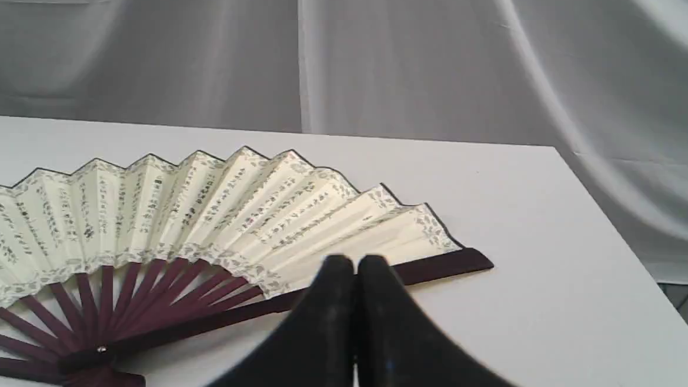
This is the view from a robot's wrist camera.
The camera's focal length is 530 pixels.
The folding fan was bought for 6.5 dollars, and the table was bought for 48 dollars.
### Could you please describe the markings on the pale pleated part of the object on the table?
It has small dark markings resembling writing, with a patterned border along its edges.

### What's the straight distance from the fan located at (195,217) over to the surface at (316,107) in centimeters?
93 cm

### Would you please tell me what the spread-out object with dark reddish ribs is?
It is an open folding hand fan.

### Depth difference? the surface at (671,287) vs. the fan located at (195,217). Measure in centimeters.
113 cm

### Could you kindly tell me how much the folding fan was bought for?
The folding fan was bought for 6.5 dollars.

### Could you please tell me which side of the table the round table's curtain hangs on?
The table isn't round; it has straight edges.

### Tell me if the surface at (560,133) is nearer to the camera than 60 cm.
No

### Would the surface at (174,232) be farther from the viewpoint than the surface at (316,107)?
No

